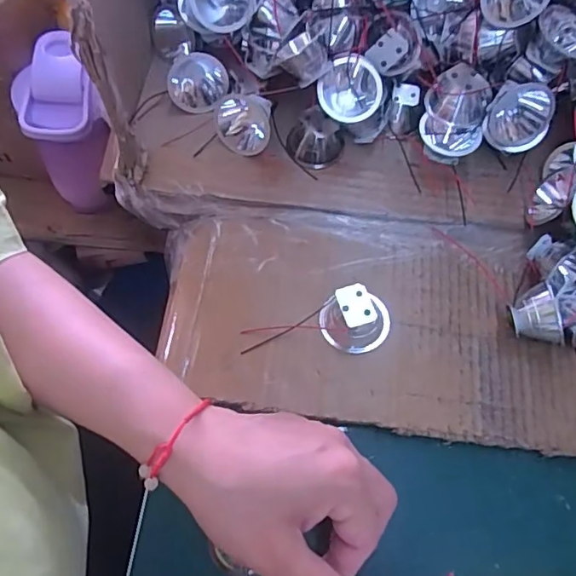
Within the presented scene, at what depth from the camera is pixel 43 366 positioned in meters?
0.260

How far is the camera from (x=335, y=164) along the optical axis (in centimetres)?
40.7

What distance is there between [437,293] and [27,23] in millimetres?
439

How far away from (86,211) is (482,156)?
41.1 centimetres

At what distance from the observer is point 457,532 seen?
1.029 ft

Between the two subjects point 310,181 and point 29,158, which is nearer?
point 310,181

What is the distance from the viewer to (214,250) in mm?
385

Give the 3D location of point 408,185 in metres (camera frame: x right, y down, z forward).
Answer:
(0.087, -0.074, 0.399)

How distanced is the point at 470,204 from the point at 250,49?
0.635 ft

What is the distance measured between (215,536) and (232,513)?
13 millimetres

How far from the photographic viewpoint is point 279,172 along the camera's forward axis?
15.89 inches

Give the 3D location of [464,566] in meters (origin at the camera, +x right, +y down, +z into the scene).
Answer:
(0.098, 0.154, 0.304)

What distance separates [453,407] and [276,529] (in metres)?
0.147

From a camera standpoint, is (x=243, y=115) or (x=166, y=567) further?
(x=243, y=115)

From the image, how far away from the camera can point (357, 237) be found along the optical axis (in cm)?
38.9

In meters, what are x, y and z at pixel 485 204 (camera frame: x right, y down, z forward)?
(0.141, -0.060, 0.395)

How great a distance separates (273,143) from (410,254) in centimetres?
12.7

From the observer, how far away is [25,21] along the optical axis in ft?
1.645

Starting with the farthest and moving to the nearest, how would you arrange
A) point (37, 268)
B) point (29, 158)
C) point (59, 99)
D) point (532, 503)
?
point (29, 158), point (59, 99), point (532, 503), point (37, 268)

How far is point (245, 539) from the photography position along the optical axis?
0.238 meters

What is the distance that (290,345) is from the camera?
1.151 ft

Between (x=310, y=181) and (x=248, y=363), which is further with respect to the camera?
(x=310, y=181)

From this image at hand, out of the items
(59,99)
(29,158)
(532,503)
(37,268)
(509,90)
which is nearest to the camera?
(37,268)
